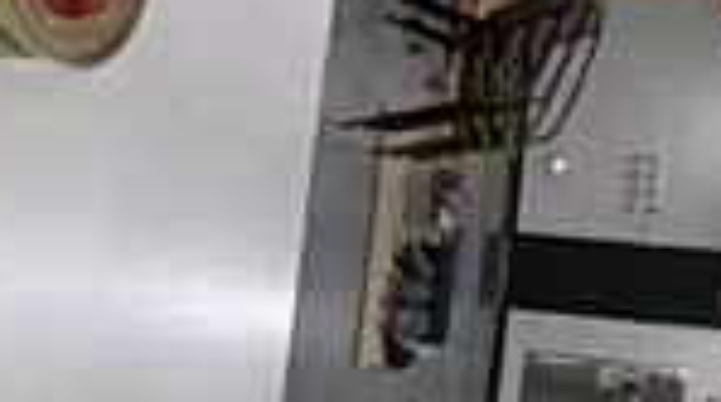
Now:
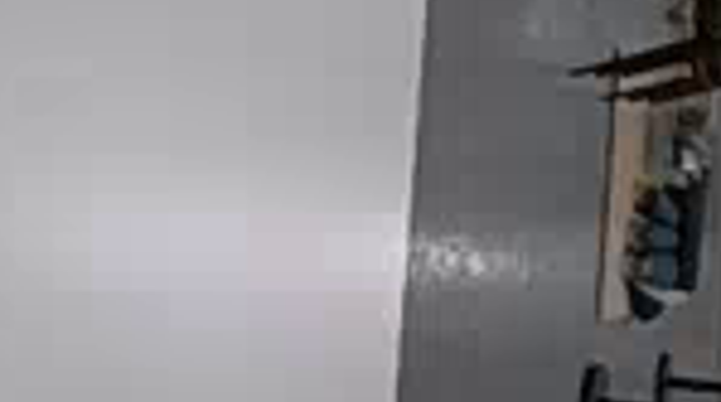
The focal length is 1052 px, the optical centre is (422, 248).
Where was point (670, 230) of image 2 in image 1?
[424, 284]
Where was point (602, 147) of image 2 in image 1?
[366, 199]
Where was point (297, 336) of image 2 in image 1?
[249, 190]
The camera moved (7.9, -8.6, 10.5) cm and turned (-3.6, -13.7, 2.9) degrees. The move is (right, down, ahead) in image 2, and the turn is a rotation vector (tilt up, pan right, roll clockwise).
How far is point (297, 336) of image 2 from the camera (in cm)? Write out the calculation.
Match in image 1: (249, 190)
Lens distortion: small
Without the rotation = (249, 190) rotated by (3.6, 13.7, -2.9) degrees = (498, 127)
Parallax in y = 127 − 336 = -209 px
Pixels from centre = 127 − 248 = -121 px
Depth = (focal length × move down − pixels from centre × move ahead) / parallax = (1052 × (-8.6) − (-121) × 10.5) / (-209) = (-9047.2 − (-1270.5)) / (-209) = -7776.7 / (-209) = 37.2 cm
